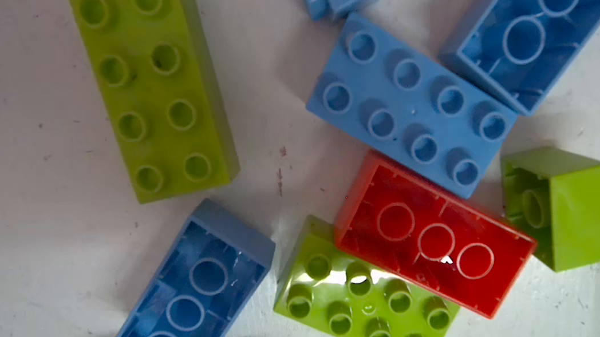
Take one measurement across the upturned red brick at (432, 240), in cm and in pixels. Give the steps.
Real size ≈ 3.1 cm
Edges: (411, 282), (454, 197)
Size in the image = sqrt((454 - 411)^2 + (282 - 197)^2) = 95 px
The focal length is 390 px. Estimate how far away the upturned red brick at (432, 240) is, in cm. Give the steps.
Depth = focal length * real size / size in the image = 390 * 3.1 / 95 = 12.7 cm
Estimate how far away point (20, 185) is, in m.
0.14
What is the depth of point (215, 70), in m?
0.14
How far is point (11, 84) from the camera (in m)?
0.14
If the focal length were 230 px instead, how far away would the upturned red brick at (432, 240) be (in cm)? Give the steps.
Depth = focal length * real size / size in the image = 230 * 3.1 / 95 = 7.5 cm
